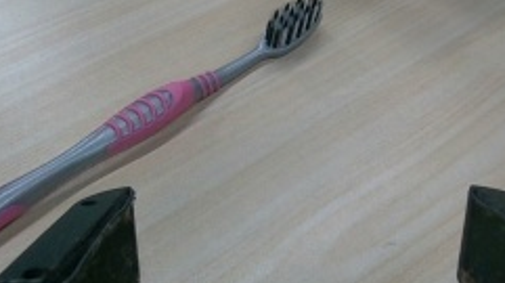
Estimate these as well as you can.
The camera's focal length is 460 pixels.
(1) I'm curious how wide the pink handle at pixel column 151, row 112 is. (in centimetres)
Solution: About 1.3 centimetres, judging by the image.
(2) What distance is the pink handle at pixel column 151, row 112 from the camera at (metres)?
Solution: Looks like 0.163 metres.
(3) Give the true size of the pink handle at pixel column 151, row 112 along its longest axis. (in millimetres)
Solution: Looks like 44 millimetres.
